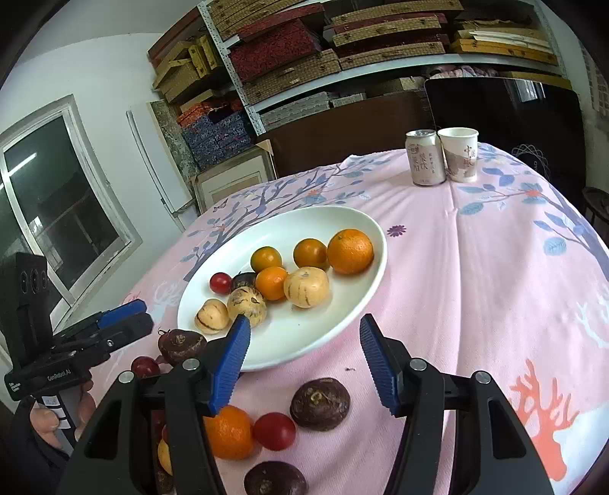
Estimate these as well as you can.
**Which is closer: the spot at pixel (449, 344), the spot at pixel (452, 157)? Reply in plain English.**
That would be the spot at pixel (449, 344).

**Looking at this photo, what's the depth of the spot at pixel (349, 369)? Reply in plain English.**
It's roughly 169 mm from the lens.

**Quick one: depth of the spot at pixel (165, 379)? Reply in plain English.**
Roughly 62 mm.

**What's the distance to the spot at pixel (335, 96) from the camera position? Reply in plain English.**
The spot at pixel (335, 96) sits about 1037 mm away.

**What distance separates the spot at pixel (311, 452) from the camera? Reply in plain English.**
Somewhere near 121 mm.

**Give me the range from the camera to the spot at pixel (305, 127). Reply in plain English.**
It's about 1088 mm away.

